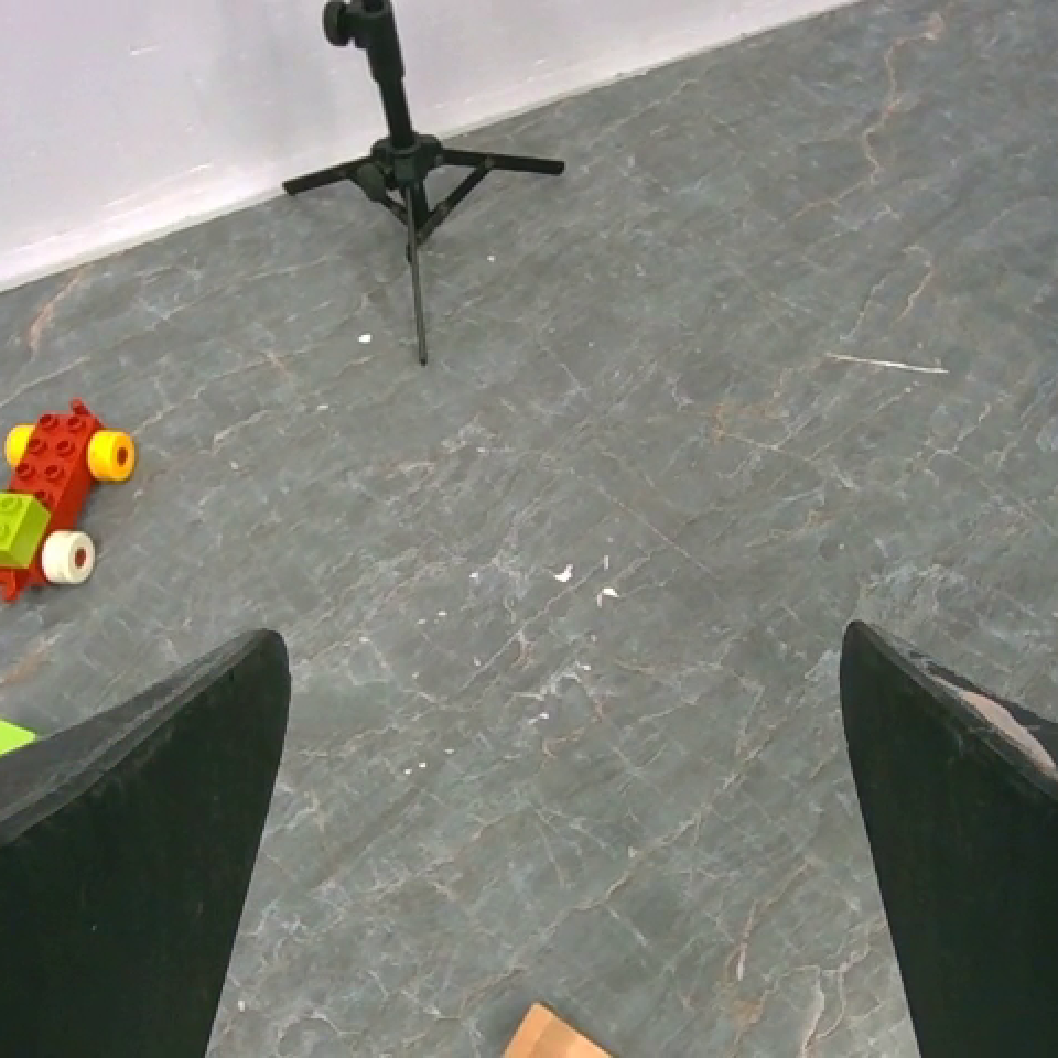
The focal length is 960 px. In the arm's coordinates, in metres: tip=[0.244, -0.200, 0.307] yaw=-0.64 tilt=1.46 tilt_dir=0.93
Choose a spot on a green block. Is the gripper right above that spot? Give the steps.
Green block: pixel (3, 523)
Where the gripper would land: (589, 960)
Gap right in the image ≈ -0.278 m
Gap up in the image ≈ 0.189 m
Image right, in the arm's axes = (cos(yaw), sin(yaw)) = (cos(-0.64), sin(-0.64)) = (0.802, -0.597)
Image up, in the arm's axes = (-sin(yaw), cos(yaw)) = (0.597, 0.802)
Move = gap right · image right + gap up · image up = -0.278 · (0.802, -0.597) + 0.189 · (0.597, 0.802) = (-0.110, 0.318) m
New position = tip + move = (0.244, -0.200) + (-0.110, 0.318) = (0.134, 0.118) m
Length of the move = √((-0.110)² + 0.318²) = 0.336 m
Lined up (within 0.02 m)? 0.336 ≥ 0.02, so no
